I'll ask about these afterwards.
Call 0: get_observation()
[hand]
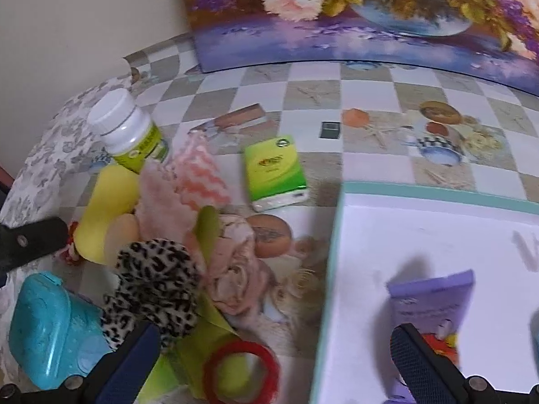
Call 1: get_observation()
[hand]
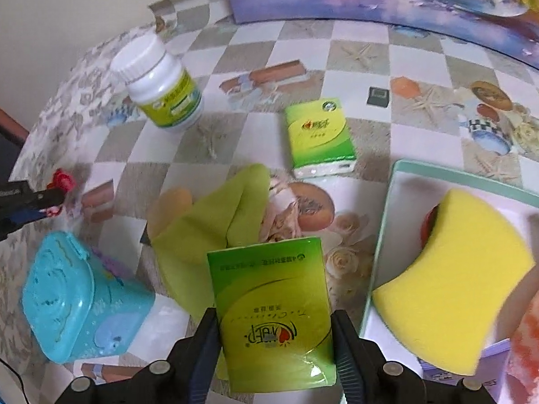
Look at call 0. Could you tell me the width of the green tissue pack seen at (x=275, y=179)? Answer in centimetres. My estimate is 4.9 cm.
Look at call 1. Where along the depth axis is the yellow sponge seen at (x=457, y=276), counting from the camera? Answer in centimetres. The yellow sponge seen at (x=457, y=276) sits about 12.8 cm away.
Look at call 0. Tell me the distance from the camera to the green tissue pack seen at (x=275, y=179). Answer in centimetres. The camera is 22.4 cm from the green tissue pack seen at (x=275, y=179).
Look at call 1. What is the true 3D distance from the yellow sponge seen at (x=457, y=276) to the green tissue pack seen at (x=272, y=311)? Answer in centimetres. That's roughly 10.5 cm.
